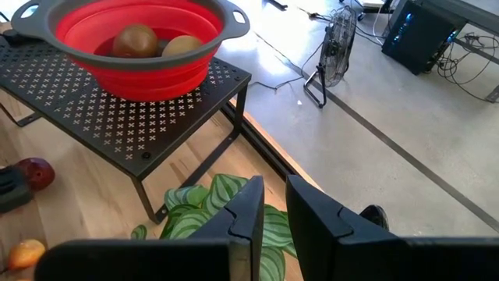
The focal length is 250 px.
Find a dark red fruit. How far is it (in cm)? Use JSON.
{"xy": [37, 168], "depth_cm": 33.9}
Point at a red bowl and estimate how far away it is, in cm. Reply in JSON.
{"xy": [153, 79], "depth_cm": 25.8}
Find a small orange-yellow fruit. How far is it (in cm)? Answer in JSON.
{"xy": [25, 254], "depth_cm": 28.8}
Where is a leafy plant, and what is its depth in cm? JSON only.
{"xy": [192, 202], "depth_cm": 26.4}
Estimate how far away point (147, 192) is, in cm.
37.9
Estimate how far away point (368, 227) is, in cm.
6.2
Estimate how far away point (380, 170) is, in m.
1.56
